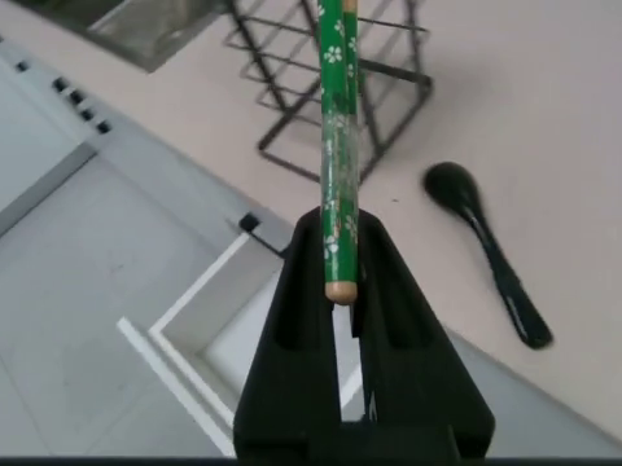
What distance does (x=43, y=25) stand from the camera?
2.412 ft

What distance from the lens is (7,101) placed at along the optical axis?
1.45 m

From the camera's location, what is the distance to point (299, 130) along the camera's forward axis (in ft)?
1.41

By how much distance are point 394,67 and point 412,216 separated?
18.2 centimetres

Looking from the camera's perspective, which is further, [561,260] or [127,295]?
[127,295]

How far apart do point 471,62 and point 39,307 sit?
59.47 inches

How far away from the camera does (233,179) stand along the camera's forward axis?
42.2 centimetres

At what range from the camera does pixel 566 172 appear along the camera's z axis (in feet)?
1.11

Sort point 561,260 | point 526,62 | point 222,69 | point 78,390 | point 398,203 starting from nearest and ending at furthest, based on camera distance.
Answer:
point 561,260
point 398,203
point 526,62
point 222,69
point 78,390

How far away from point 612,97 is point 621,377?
0.25 meters

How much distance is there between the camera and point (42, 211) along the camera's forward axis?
1.61 m

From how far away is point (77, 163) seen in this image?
1.67m

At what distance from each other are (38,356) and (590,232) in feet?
4.99

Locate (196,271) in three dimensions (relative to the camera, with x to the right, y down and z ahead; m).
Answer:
(-0.345, 0.116, 1.266)

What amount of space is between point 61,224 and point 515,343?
5.416ft

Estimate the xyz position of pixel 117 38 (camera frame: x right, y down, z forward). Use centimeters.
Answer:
(-29.7, -29.9, 64.1)

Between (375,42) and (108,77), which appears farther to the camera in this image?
(108,77)

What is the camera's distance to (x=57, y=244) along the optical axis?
150.8 centimetres

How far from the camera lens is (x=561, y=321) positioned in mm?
280

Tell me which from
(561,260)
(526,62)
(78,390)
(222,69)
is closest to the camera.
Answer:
(561,260)

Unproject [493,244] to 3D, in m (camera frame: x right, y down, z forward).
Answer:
(0.130, 0.008, 0.301)

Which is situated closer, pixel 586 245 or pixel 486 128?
pixel 586 245

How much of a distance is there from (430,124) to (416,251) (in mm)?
138
